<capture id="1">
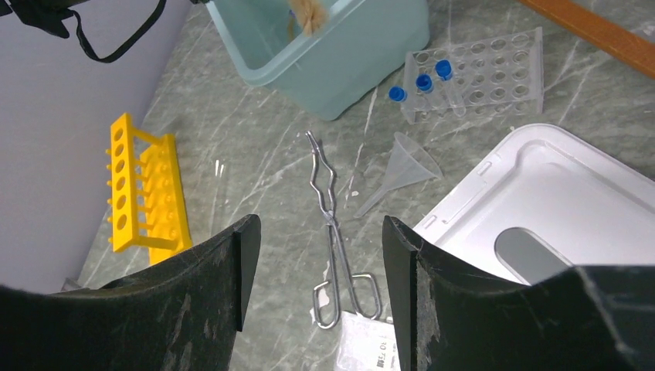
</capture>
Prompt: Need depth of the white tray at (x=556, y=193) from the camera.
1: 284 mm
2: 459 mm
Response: 1

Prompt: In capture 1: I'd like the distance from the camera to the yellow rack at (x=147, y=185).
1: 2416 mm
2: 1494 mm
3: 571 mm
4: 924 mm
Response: 3

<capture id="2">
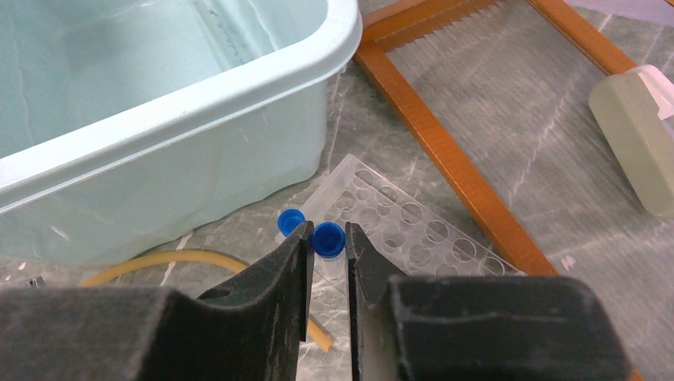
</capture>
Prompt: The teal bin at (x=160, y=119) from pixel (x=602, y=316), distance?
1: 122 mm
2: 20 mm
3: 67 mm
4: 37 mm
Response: 1

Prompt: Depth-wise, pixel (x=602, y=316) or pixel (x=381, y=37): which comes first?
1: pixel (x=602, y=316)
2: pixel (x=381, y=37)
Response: 1

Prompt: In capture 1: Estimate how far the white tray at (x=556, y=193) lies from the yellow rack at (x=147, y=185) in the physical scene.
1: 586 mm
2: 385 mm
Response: 1

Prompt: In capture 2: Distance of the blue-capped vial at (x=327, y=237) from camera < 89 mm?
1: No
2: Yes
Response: 1

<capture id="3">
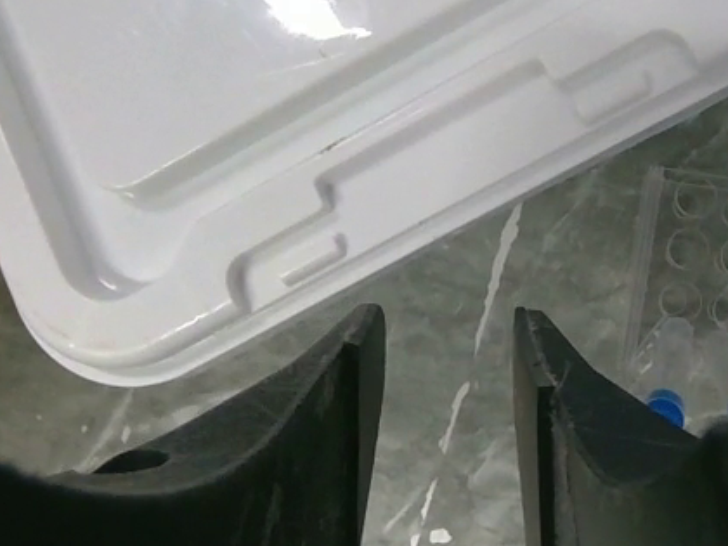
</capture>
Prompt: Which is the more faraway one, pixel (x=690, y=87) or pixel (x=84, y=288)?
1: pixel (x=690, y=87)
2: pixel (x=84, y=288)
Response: 2

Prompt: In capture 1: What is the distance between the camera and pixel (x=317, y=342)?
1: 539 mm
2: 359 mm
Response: 2

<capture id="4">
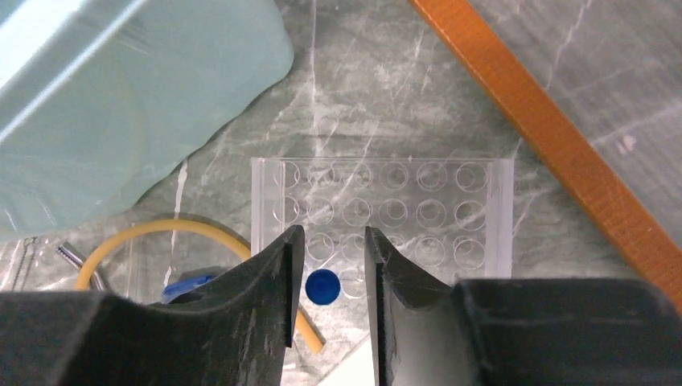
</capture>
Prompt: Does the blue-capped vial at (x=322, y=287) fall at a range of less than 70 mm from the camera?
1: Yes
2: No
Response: 2

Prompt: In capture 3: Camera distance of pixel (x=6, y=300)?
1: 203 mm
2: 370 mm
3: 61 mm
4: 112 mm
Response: 2

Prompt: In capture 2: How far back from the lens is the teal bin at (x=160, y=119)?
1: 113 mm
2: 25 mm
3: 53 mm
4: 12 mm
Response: 1

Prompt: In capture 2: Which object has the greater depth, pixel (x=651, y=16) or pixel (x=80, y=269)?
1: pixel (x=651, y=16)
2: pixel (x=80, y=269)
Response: 1

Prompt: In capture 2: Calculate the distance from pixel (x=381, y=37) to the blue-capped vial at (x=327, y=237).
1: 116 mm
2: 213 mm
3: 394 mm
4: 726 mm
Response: 2

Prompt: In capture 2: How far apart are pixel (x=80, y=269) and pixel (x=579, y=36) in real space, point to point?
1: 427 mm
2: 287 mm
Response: 1

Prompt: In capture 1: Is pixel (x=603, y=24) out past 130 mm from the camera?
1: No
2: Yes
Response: 2

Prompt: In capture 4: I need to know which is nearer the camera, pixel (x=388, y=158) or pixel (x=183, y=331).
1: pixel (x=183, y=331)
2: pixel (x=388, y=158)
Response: 1

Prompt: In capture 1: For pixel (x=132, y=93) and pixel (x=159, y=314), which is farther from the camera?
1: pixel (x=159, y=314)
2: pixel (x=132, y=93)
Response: 2

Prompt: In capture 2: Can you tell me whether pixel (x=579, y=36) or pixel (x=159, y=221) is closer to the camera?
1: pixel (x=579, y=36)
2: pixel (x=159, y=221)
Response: 2

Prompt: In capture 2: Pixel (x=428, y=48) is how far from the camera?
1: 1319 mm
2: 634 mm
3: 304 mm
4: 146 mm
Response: 3

